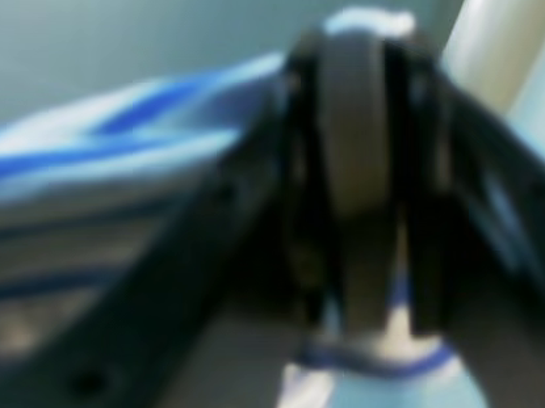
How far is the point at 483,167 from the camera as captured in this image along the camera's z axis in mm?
84

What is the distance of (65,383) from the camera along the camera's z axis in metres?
0.064

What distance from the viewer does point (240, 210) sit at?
0.083m

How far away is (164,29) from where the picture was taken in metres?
0.504

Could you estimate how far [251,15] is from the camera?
475mm
